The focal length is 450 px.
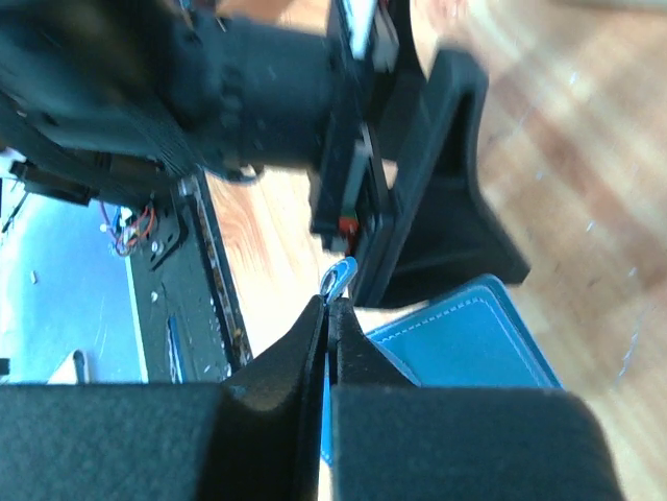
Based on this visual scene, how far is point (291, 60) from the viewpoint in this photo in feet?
0.526

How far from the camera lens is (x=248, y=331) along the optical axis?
37.8 cm

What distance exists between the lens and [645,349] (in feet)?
0.641

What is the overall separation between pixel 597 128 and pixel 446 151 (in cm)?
13.6

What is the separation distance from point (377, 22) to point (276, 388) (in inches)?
4.69

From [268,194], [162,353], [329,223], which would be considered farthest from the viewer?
[162,353]

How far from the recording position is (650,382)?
0.629ft

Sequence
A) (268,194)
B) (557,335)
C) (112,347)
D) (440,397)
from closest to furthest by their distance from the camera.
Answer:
1. (440,397)
2. (557,335)
3. (268,194)
4. (112,347)

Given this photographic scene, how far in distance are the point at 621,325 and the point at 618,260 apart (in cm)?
3.1

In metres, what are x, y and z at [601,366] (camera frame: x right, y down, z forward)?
(0.126, 0.055, 0.205)

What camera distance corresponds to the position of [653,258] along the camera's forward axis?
0.655 feet

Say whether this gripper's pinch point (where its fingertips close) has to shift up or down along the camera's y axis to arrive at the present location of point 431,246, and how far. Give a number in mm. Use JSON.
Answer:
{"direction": "up", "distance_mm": 20}

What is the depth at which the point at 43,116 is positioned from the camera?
154 millimetres

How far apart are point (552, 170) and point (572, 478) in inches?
9.49

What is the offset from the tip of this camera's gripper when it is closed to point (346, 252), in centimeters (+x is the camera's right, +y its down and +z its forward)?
(0.6, -1.8, 4.1)

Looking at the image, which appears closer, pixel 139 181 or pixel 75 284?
pixel 139 181

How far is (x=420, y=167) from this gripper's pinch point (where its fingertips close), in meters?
0.053

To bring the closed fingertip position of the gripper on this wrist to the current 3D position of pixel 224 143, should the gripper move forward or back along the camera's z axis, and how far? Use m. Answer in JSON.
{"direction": "forward", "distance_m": 0.019}

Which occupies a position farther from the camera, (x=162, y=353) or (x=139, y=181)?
(x=139, y=181)

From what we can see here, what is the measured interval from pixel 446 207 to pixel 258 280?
24.5cm

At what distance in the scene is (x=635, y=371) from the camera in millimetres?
196

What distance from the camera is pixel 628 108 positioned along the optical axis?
21.9 cm

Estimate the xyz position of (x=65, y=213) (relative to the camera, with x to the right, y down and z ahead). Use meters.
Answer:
(-0.429, -0.059, 0.729)

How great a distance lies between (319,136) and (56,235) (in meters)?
0.720

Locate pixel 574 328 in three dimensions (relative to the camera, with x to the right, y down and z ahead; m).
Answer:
(0.119, 0.038, 0.216)

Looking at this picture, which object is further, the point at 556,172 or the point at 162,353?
the point at 162,353

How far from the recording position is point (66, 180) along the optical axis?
43.1 centimetres
